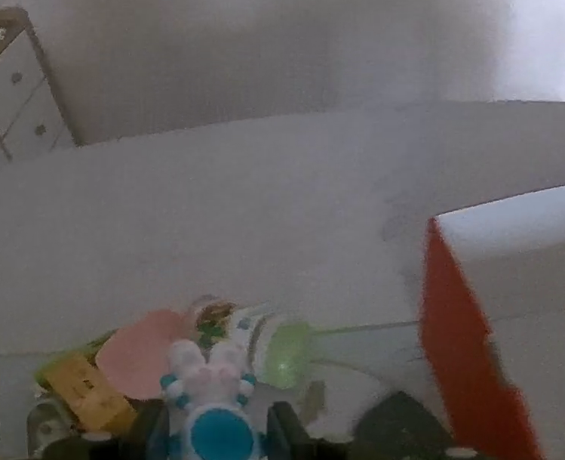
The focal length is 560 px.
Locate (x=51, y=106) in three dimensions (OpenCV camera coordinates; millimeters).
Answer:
(-527, -296, 1209)

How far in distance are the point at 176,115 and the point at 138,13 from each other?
10.98 inches

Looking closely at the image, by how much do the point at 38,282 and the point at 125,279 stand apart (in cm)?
9.1

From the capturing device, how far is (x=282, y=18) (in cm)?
117.7

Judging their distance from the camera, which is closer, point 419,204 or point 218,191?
point 419,204

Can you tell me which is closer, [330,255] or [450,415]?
[450,415]

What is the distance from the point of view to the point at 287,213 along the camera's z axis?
495mm

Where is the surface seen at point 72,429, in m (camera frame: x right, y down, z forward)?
(-0.138, 0.131, 0.337)

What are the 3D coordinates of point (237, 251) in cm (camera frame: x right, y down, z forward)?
(-3.7, 1.8, 46.8)

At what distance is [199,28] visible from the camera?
118.7cm

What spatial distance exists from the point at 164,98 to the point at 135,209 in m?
0.836

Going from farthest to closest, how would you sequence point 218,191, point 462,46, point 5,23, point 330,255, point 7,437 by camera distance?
point 462,46 → point 5,23 → point 218,191 → point 330,255 → point 7,437

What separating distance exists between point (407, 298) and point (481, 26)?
100.5 centimetres

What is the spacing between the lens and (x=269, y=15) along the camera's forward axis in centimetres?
117.3

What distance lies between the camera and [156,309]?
40.1cm

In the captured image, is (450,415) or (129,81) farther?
(129,81)

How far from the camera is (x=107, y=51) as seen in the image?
1.212 meters

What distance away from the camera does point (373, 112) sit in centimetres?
59.6

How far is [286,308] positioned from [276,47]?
934mm

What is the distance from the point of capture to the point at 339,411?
1.124 ft

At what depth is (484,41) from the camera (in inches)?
47.35

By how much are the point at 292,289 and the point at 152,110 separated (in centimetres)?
100.6

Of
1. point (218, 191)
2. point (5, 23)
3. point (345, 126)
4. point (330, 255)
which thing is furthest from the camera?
point (5, 23)
